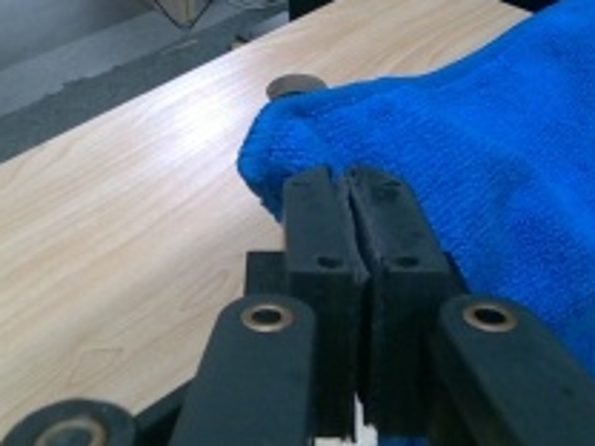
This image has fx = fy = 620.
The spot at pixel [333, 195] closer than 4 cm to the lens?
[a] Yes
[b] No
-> [b] No
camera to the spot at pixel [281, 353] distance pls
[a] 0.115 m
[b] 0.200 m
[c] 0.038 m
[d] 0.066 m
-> [d] 0.066 m
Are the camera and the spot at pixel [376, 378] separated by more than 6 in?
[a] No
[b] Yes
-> [a] No
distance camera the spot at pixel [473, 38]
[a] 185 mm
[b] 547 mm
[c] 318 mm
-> [b] 547 mm
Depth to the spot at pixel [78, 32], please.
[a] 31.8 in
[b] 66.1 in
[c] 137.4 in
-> [b] 66.1 in
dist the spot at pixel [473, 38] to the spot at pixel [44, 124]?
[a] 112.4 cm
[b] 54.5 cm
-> [a] 112.4 cm
